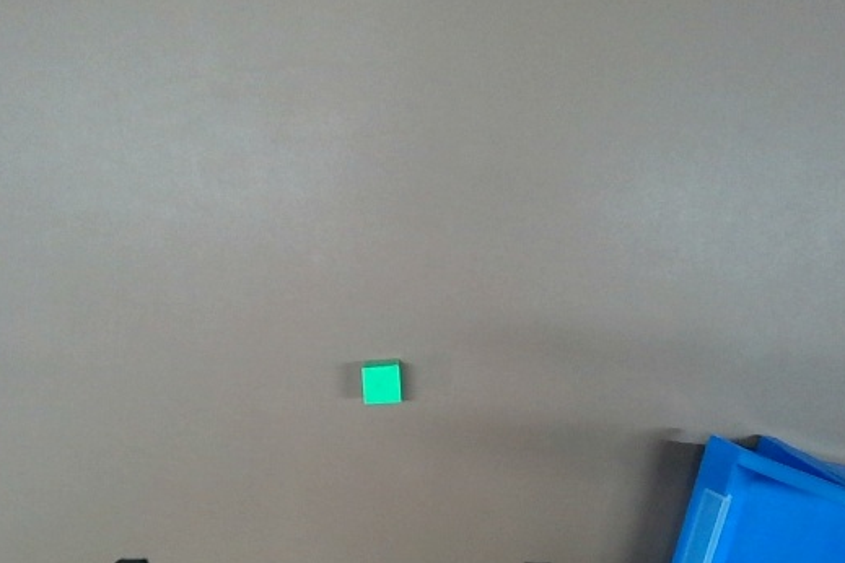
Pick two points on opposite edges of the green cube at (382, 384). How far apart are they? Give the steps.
Real size ≈ 4.0 cm
Edges: (381, 362), (383, 404)
Size in pixels = √((383 − 381)² + (404 − 362)²) = 42 px
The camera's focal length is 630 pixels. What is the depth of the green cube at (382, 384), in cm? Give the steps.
Depth = focal length × real size / size in pixels = 630 × 4.0 / 42 = 60.0 cm
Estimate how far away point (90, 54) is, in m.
0.572
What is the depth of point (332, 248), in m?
0.601
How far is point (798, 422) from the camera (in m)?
0.615
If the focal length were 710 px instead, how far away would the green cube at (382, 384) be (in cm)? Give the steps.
Depth = focal length × real size / size in pixels = 710 × 4.0 / 42 = 67.6 cm
